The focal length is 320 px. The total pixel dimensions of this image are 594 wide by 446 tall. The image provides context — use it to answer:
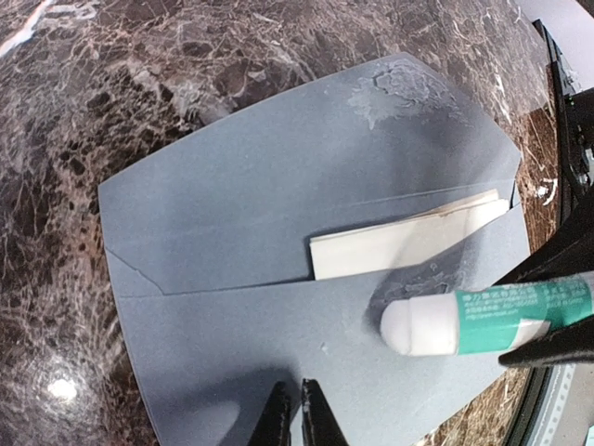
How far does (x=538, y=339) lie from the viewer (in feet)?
0.250

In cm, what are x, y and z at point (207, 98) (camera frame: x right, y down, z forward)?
(-2.7, -4.2, 9.9)

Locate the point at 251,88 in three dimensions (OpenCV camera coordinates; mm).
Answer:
(-13, -48, 106)

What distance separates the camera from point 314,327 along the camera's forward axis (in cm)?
10.0

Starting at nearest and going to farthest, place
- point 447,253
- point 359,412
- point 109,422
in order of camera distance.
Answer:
point 109,422 → point 359,412 → point 447,253

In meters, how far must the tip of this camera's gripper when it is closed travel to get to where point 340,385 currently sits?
0.018

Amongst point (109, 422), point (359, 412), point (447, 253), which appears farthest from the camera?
point (447, 253)

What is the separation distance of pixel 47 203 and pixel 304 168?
83 mm

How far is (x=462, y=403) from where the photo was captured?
0.425 ft

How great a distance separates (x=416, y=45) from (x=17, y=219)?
19.8 cm

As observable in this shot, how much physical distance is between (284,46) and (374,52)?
4.9 centimetres

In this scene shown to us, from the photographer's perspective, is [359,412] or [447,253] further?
[447,253]

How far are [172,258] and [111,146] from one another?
3.9cm

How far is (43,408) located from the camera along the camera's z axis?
6.5 centimetres

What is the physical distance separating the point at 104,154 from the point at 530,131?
283 mm

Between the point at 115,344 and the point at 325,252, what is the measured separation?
0.236ft

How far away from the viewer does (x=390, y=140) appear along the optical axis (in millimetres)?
125

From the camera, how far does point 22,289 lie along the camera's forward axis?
6.9cm

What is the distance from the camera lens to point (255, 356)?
9.2cm

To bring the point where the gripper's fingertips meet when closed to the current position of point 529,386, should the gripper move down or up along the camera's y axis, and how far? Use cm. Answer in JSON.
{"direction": "down", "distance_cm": 6.3}

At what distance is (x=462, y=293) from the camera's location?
3.71 inches

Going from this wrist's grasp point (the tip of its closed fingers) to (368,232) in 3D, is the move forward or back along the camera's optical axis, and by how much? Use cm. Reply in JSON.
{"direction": "forward", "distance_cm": 2.0}

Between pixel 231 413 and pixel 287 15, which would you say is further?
pixel 287 15

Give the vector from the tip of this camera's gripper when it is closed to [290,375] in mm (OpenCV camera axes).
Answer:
(-2, -5, 3)

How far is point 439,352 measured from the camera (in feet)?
0.302

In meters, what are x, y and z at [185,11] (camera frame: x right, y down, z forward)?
(-0.040, -0.081, 0.099)

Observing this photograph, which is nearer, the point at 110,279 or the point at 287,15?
the point at 110,279
